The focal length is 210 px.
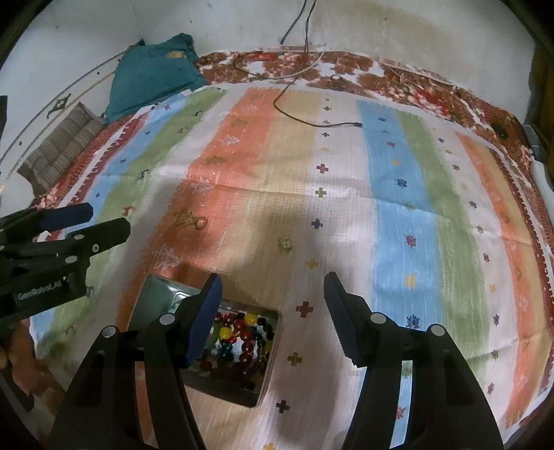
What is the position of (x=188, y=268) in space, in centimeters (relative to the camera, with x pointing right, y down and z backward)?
(-11.3, 5.4, -25.6)

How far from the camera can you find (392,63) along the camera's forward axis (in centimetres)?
58.1

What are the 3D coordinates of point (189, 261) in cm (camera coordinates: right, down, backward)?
(-11.4, 4.6, -26.0)

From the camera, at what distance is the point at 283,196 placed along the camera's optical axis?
1.030 feet

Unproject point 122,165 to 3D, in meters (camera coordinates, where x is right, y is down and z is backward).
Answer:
(-0.360, -0.142, -0.390)

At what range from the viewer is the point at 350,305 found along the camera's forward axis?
8.6 centimetres

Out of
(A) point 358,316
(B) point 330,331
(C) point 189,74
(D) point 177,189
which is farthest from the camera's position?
(C) point 189,74

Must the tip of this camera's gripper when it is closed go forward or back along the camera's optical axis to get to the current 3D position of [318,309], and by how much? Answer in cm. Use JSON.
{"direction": "forward", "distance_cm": 9.4}

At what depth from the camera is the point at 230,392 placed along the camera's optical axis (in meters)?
0.157

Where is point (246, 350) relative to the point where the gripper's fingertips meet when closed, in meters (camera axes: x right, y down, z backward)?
(-0.034, 0.097, -0.070)

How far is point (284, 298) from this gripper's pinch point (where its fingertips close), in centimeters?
11.7

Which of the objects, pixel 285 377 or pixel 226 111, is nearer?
pixel 285 377

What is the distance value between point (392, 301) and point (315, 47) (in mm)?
944

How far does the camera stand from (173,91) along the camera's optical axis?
56.8 centimetres

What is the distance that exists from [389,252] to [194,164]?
1.147ft

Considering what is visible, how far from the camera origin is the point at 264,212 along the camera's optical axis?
11.89 inches

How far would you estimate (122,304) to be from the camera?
218 millimetres

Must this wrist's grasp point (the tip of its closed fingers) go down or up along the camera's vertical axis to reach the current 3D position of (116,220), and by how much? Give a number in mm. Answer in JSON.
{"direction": "up", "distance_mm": 41}

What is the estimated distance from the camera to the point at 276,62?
25.03 inches

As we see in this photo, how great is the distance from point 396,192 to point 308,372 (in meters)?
0.291

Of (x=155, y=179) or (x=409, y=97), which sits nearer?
(x=155, y=179)

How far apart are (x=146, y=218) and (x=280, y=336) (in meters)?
0.267

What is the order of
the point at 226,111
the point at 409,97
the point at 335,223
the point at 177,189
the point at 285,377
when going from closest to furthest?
the point at 285,377 < the point at 335,223 < the point at 177,189 < the point at 226,111 < the point at 409,97

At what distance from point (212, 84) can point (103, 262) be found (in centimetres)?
66.3

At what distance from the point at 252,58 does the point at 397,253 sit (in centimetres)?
87.7

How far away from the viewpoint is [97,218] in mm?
310

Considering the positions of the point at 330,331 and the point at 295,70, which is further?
the point at 295,70
